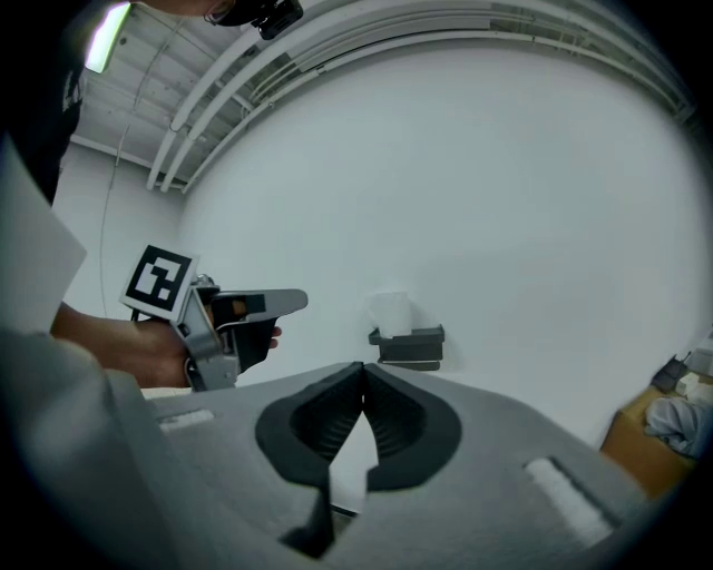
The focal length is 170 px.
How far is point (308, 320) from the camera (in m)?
0.557
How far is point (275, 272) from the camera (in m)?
0.632
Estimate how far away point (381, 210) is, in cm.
48.5
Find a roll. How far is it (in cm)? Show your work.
Pixel: (390, 310)
Edges: (386, 292), (393, 336)
Size in the image = sqrt((393 - 386)^2 + (336 - 292)^2) = 45 px
Real size ≈ 10.7 cm
Depth = focal length * real size / size in the image = 170 * 10.7 / 45 = 40.4 cm
